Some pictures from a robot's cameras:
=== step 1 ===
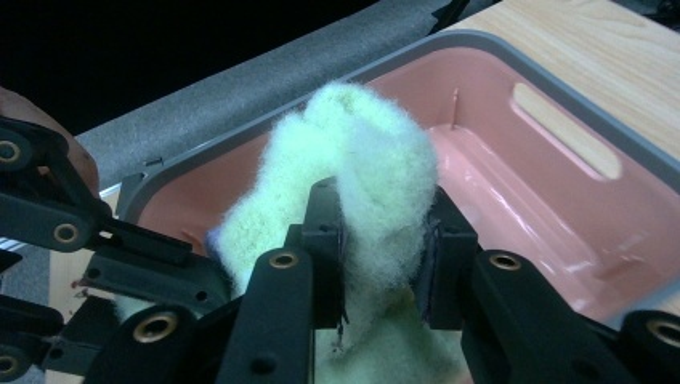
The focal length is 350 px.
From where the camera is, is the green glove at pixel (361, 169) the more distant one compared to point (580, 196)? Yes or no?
no
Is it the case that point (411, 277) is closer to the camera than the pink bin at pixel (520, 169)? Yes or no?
yes
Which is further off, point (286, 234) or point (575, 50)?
point (575, 50)
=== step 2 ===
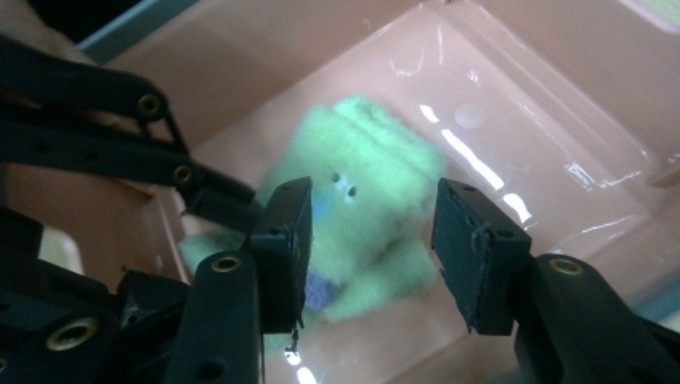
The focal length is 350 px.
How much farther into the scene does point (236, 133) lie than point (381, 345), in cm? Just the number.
6.0
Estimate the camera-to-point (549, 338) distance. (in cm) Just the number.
6.0
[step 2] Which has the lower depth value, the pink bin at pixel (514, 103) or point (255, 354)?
point (255, 354)
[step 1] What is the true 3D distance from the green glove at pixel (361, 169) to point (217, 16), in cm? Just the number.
85.7
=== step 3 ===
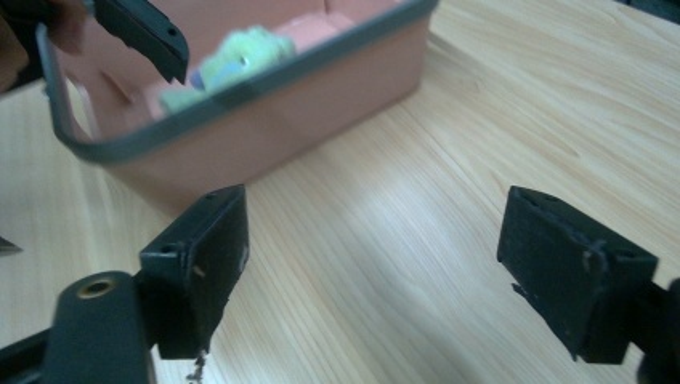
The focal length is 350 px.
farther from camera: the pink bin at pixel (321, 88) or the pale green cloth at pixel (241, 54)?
pale green cloth
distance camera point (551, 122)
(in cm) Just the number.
26.8
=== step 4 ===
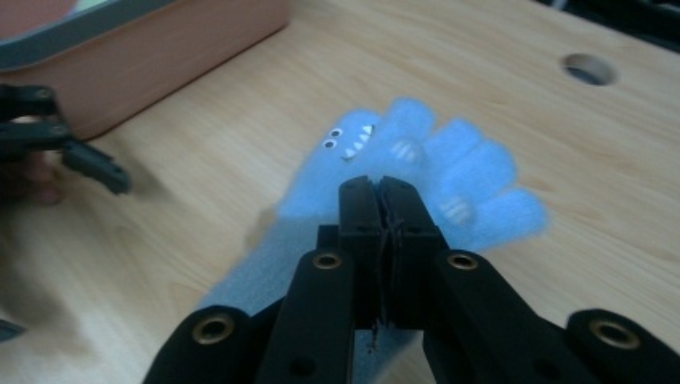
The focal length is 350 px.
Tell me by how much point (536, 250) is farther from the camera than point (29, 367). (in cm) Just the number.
4.3
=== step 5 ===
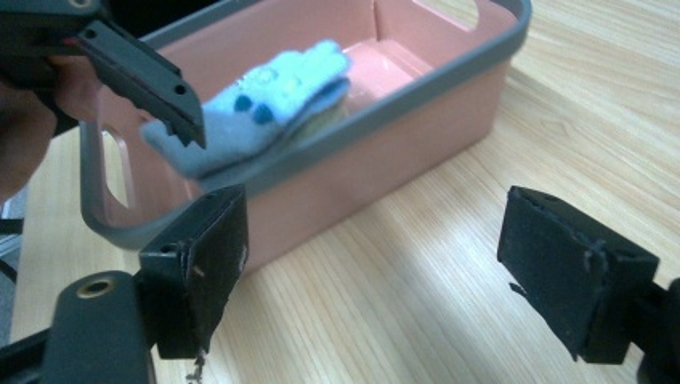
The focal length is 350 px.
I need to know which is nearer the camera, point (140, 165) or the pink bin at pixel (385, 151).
pink bin at pixel (385, 151)
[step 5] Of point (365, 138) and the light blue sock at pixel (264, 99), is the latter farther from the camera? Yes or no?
yes
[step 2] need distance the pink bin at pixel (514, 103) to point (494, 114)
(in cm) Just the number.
1.2
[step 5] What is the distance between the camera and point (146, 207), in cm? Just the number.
23.0
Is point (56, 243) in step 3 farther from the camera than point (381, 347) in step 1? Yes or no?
yes
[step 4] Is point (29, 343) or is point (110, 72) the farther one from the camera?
point (110, 72)
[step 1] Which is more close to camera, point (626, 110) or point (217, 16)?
point (626, 110)
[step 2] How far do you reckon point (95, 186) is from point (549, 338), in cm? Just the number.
21.8
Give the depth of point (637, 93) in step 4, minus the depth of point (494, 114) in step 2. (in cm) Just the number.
13.3
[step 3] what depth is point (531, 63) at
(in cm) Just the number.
30.9
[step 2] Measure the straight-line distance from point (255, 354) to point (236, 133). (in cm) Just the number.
19.2
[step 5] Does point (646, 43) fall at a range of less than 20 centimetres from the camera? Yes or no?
no
